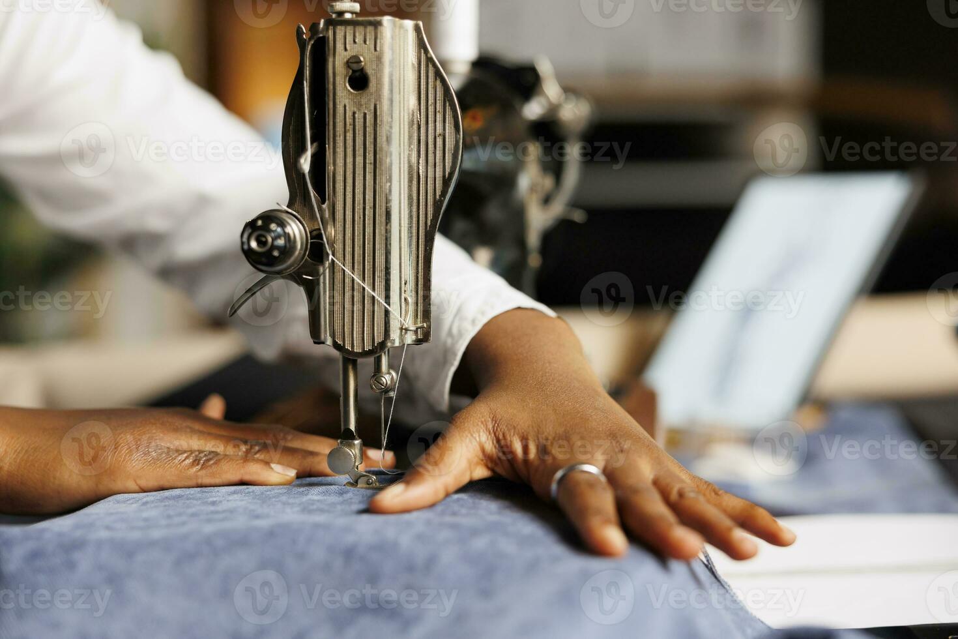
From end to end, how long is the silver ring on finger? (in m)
0.020 m
